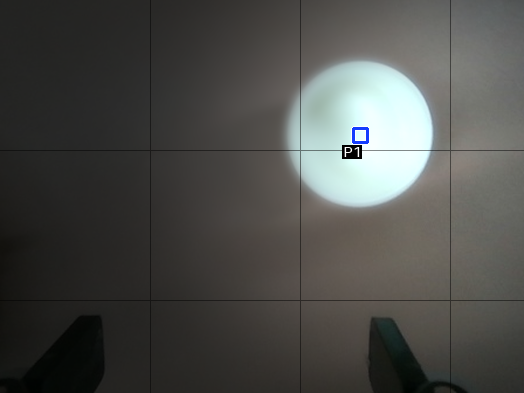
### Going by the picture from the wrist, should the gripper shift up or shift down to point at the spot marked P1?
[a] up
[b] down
[a]

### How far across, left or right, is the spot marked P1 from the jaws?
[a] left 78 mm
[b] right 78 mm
[b]

